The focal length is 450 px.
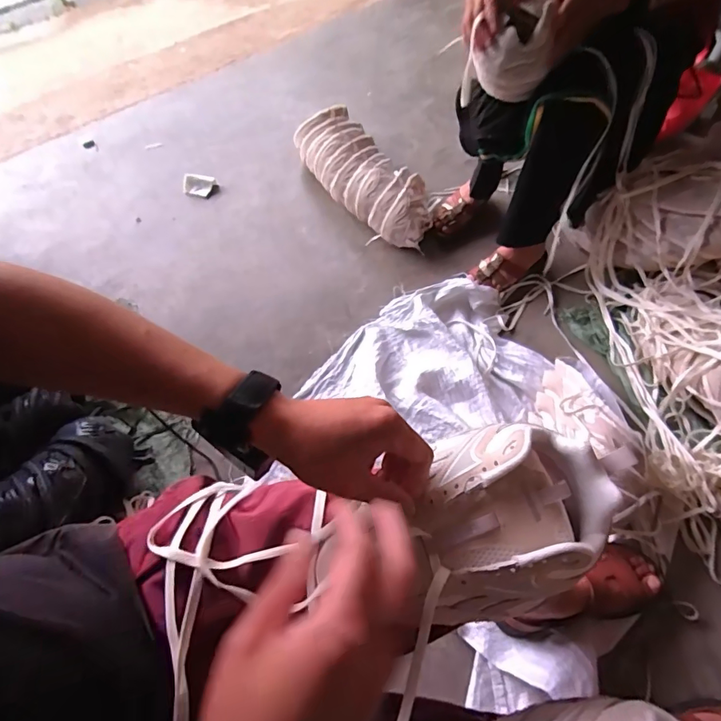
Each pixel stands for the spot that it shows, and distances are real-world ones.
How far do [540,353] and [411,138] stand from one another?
83.0cm

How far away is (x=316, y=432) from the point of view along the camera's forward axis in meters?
0.33

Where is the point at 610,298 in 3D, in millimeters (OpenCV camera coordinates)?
(574, -143, 1001)

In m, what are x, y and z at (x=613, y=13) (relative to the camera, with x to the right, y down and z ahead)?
(0.410, -0.562, 0.687)

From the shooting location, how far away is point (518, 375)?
97.0cm

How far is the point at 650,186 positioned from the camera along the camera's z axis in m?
0.82

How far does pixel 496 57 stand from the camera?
67.1cm

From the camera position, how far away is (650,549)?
763 millimetres

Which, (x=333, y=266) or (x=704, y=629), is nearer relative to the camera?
(x=704, y=629)

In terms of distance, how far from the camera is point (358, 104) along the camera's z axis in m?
1.55

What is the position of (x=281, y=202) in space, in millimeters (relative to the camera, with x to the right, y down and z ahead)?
(-223, -451, 1281)

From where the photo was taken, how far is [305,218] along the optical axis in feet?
4.13

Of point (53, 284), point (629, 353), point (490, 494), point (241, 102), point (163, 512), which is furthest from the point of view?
point (241, 102)

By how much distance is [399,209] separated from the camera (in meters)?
1.08

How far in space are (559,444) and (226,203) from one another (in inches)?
46.22

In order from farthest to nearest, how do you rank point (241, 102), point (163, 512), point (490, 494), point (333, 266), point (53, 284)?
point (241, 102)
point (333, 266)
point (163, 512)
point (490, 494)
point (53, 284)

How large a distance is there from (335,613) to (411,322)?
83.5 cm

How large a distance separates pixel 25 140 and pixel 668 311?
5.970ft

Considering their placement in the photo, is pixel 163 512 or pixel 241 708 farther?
pixel 163 512

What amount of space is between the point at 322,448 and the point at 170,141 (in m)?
1.43

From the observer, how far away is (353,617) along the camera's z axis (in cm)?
22.9

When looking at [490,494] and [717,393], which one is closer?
[490,494]

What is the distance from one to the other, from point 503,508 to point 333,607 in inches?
6.84
